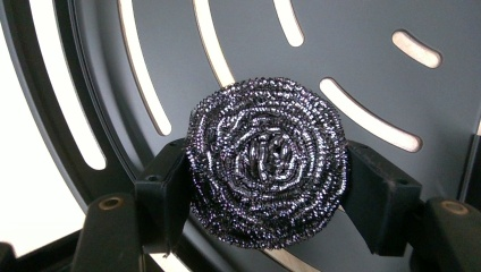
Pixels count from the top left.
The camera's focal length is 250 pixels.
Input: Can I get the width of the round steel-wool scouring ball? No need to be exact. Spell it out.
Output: Five centimetres
